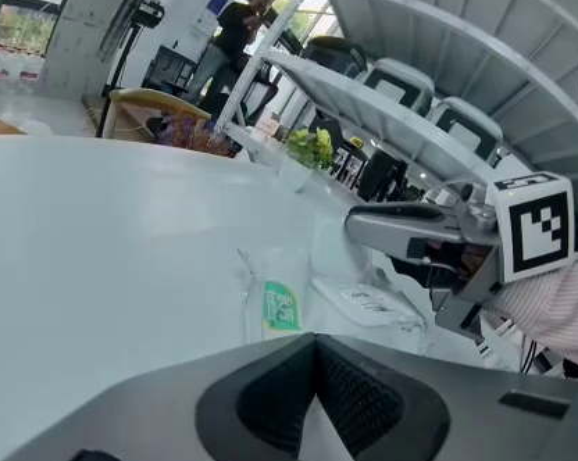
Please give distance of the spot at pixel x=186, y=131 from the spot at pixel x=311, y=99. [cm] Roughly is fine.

roughly 86 centimeters

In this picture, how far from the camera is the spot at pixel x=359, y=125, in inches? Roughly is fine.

roughly 44 inches

